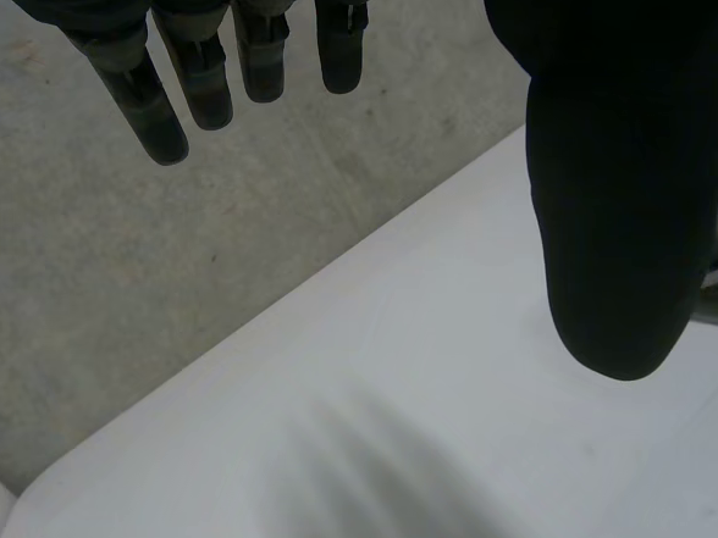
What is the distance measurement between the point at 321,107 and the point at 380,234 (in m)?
0.199

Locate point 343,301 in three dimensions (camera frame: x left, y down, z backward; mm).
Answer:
(18, 38, -556)

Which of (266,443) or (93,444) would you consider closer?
(266,443)

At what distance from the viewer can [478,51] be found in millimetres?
776

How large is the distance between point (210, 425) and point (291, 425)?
11.9 cm

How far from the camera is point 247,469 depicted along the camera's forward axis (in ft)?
1.255

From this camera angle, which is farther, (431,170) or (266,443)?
(431,170)

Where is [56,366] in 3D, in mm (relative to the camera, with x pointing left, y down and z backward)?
(375, 121, -588)

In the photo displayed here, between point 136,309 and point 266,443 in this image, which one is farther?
point 136,309

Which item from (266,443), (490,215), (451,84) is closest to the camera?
(266,443)

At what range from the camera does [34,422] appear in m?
0.586

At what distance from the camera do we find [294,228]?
68.7 cm

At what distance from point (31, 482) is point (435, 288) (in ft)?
1.813

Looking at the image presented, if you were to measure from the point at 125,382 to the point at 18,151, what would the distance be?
305mm

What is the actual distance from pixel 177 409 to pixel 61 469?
0.577 ft

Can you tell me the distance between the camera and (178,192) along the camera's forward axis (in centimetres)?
62.1

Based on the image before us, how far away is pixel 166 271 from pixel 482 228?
1.320 feet

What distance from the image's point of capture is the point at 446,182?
0.765 m

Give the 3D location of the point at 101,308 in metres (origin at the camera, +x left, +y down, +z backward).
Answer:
(0.324, 0.049, -0.600)

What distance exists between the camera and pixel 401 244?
62.3 cm

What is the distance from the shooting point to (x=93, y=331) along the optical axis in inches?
23.60

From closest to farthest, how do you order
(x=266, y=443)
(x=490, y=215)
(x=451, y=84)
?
(x=266, y=443), (x=490, y=215), (x=451, y=84)

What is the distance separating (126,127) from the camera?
0.588 metres
